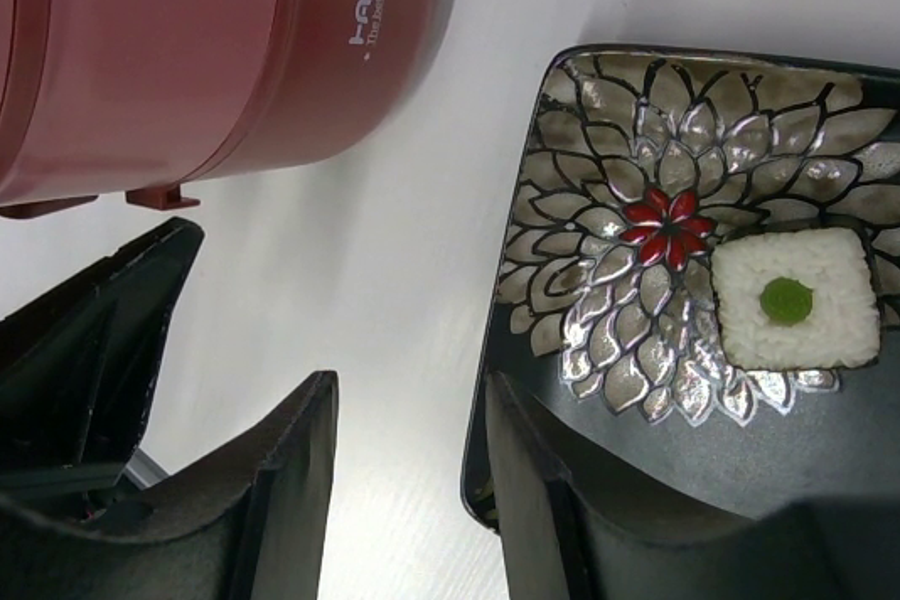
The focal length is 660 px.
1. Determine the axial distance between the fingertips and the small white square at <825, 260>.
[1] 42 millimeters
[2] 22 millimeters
1
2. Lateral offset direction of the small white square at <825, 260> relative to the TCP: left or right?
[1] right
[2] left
1
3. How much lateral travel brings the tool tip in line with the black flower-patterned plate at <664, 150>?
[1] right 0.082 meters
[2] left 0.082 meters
1
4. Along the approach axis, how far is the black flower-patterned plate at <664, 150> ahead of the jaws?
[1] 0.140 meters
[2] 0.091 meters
2
